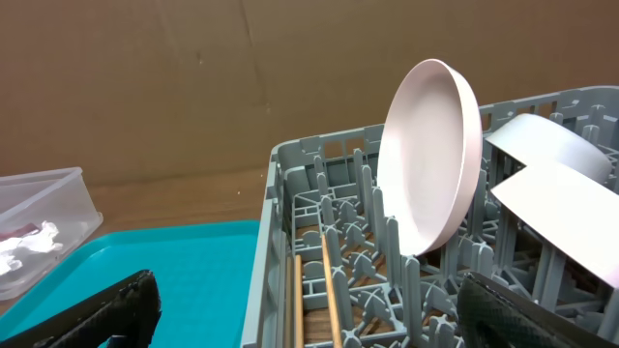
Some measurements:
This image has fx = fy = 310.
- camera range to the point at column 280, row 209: 36.1 centimeters.
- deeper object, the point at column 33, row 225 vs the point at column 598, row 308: The point at column 33, row 225.
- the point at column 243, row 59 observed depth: 57.5 centimeters.
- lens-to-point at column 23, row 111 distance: 65.4 centimeters.
